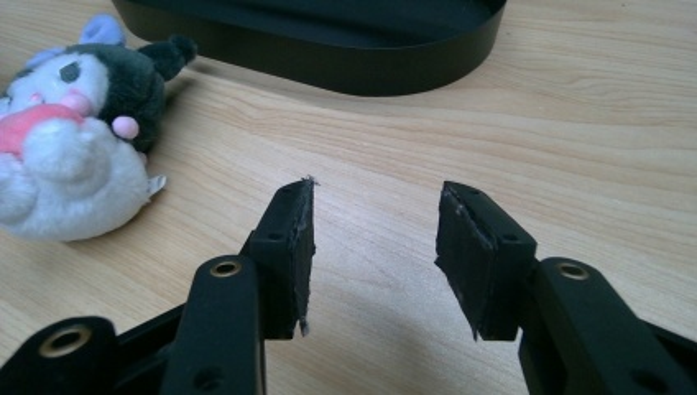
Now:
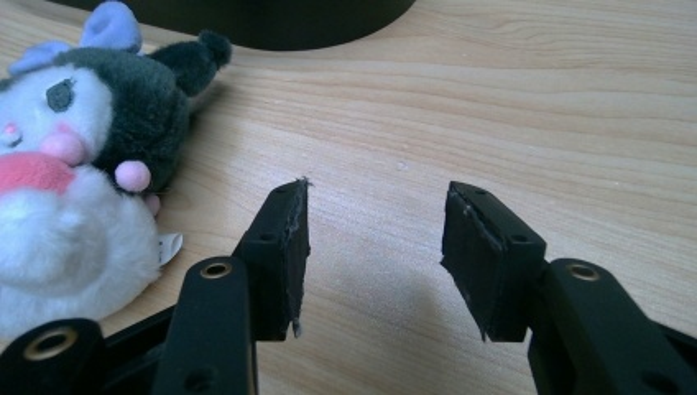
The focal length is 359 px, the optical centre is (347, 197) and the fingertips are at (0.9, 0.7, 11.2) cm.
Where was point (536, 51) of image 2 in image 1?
[612, 107]
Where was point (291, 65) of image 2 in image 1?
[376, 109]
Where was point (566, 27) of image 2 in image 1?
[640, 84]
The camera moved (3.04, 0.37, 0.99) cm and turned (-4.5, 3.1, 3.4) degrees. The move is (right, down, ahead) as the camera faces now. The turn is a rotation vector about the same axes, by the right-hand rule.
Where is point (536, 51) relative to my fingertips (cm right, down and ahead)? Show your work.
Match in image 1: (612, 107)
Lens distortion: small
Corrected for the turn = (612, 107) rotated by (4.5, -3.1, -3.4) degrees = (583, 65)
Shift in x = 583 - 536 = 47 px
Pixels from centre = 583 - 347 = 236 px
Depth = (focal length * move right - pixels from centre * move ahead) / shift = (359 * 3.04 - 236 * 0.99) / 47 = (1091.36 - 233.64) / 47 = 857.72 / 47 = 18.2 cm
Right of the camera = (x - centre x) * depth / focal length = (536 - 347) * 18.2 / 359 = 9.6 cm
Down from the camera = (y - centre y) * depth / focal length = (51 - 197) * 18.2 / 359 = -7.4 cm
Offset = (right, down, depth) - fingertips = (9.6, -7.4, 18.2) - (0.9, 0.7, 11.2) = (8.7, -8.1, 7.0) cm
Between the fingers? no
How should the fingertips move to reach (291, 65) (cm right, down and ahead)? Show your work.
Match in image 1: (376, 109)
Lens distortion: small
Corrected for the turn = (376, 109) rotated by (4.5, -3.1, -3.4) degrees = (351, 78)
Shift in x = 351 - 291 = 60 px
Pixels from centre = 351 - 347 = 4 px
Depth = (focal length * move right - pixels from centre * move ahead) / shift = (359 * 3.04 - 4 * 0.99) / 60 = (1091.36 - 3.96) / 60 = 1087.4 / 60 = 18.1 cm
Right of the camera = (x - centre x) * depth / focal length = (291 - 347) * 18.1 / 359 = -2.8 cm
Down from the camera = (y - centre y) * depth / focal length = (65 - 197) * 18.1 / 359 = -6.7 cm
Offset = (right, down, depth) - fingertips = (-2.8, -6.7, 18.1) - (0.9, 0.7, 11.2) = (-3.7, -7.4, 6.9) cm
Between the fingers? no
